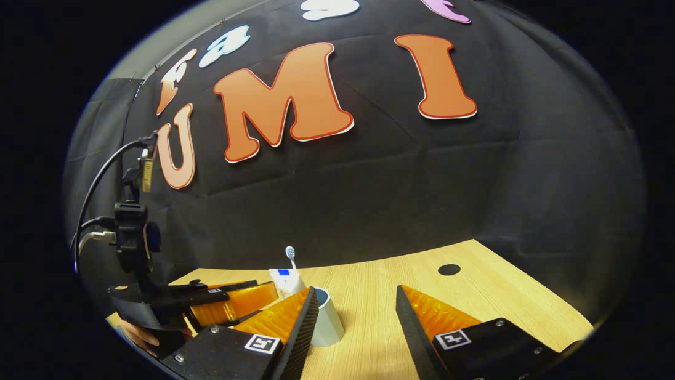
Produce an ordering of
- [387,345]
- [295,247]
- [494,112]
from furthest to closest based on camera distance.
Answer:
[295,247]
[494,112]
[387,345]

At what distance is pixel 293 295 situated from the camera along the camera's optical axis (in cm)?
12.4

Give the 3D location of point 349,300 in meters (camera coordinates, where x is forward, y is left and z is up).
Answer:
(0.358, -0.022, -0.266)

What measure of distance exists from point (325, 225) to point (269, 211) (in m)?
0.172

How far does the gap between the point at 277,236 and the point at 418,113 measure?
0.556 meters

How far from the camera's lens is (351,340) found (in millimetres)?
233

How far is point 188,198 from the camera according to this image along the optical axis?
1.954ft

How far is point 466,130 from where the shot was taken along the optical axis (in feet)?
1.344

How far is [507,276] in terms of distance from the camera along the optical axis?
10.54 inches

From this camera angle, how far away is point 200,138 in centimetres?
51.3

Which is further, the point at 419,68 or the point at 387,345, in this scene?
the point at 419,68

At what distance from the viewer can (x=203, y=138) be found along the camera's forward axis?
512 mm

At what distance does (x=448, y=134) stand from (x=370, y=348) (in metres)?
0.539

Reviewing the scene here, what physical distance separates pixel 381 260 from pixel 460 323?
0.497 m

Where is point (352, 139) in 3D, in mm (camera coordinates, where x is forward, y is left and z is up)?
(465, -35, 139)

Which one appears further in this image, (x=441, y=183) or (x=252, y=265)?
(x=252, y=265)

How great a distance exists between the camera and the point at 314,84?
428 millimetres
